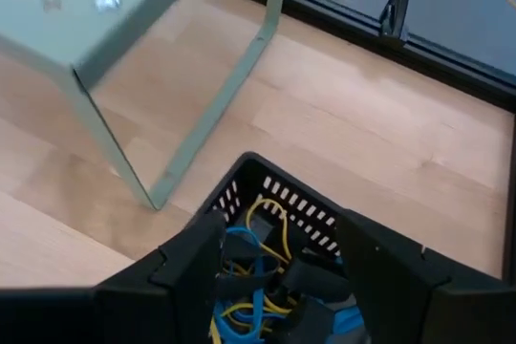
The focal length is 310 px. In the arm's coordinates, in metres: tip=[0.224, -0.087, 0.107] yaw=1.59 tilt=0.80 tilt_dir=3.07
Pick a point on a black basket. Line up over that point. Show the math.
Black basket: at (255, 180)
Spot straight below the gripper: (258, 265)
Gap right in the picture ≈ -0.002 m
Gap up in the picture ≈ 0.055 m
Picture right, in the arm's axes = (cos(yaw), sin(yaw)) = (cos(1.59), sin(1.59)) = (-0.019, 1.000)
Picture up, in the arm's axes = (-sin(yaw), cos(yaw)) = (-1.000, -0.019)
Move = gap right * picture right + gap up * picture up = -0.002 * (-0.019, 1.000) + 0.055 * (-1.000, -0.019) = (-0.055, -0.003) m
New position = tip + move = (0.224, -0.087) + (-0.055, -0.003) = (0.169, -0.090) m
Length of the move = sqrt((-0.055)^2 + (-0.003)^2) = 0.055 m
Lined up before the move (within 0.02 m)? 0.055 >= 0.02, so no
